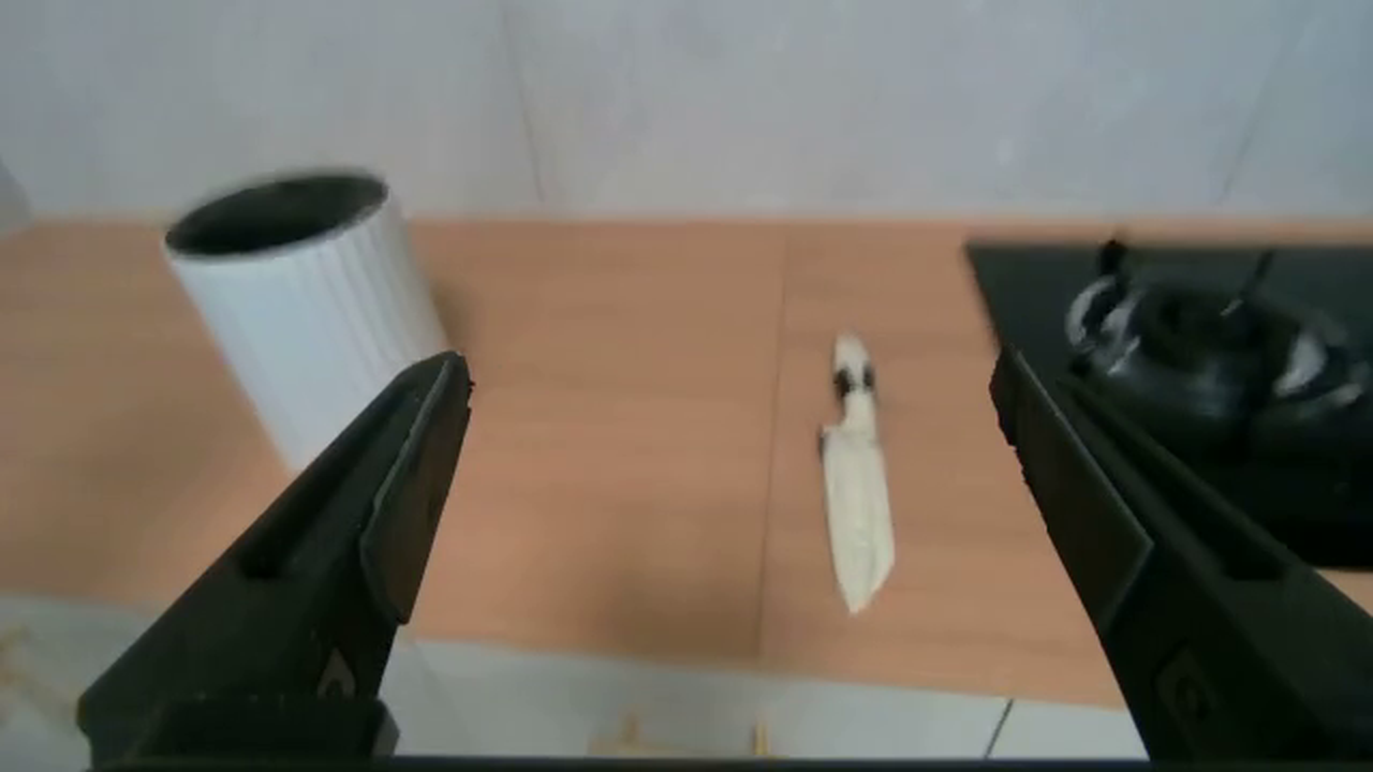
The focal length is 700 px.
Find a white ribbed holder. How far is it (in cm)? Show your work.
Location: (288, 254)
Edge pixels: (223, 352), (407, 246)
Size in pixels = sqrt((407 - 223)**2 + (352 - 246)**2) = 212 px
Actual size ~ 13.3 cm
Distance = focal length * actual size / size in pixels = 700 * 13.3 / 212 = 43.9 cm
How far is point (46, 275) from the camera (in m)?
0.87
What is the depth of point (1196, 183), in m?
0.79
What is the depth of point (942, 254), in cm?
76.6
